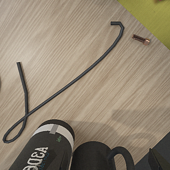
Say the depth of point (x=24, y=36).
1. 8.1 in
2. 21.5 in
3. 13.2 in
1. 8.1 in

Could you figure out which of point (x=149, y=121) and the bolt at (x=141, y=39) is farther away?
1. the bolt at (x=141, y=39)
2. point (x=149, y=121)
2. point (x=149, y=121)

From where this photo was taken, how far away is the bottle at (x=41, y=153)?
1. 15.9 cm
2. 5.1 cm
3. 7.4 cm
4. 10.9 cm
1. 15.9 cm

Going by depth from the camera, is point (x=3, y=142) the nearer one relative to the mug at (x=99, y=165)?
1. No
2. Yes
1. No

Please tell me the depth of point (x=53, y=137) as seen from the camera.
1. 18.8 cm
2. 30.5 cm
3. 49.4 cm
1. 18.8 cm

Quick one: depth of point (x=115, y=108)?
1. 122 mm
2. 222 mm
2. 222 mm

